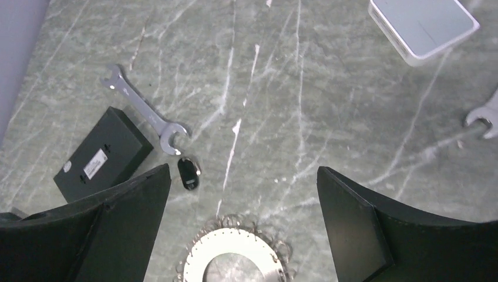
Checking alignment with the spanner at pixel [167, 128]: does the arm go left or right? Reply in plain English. Going by the photo, left.
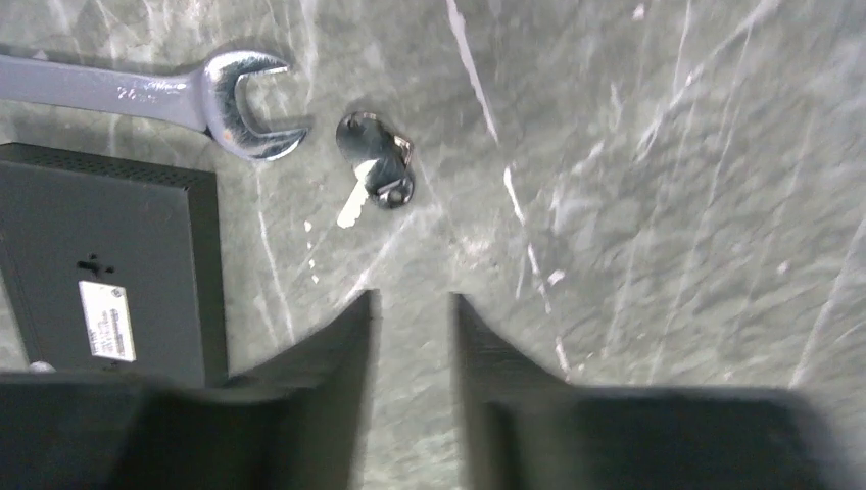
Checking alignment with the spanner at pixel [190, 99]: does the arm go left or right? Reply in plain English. Going by the photo, left.
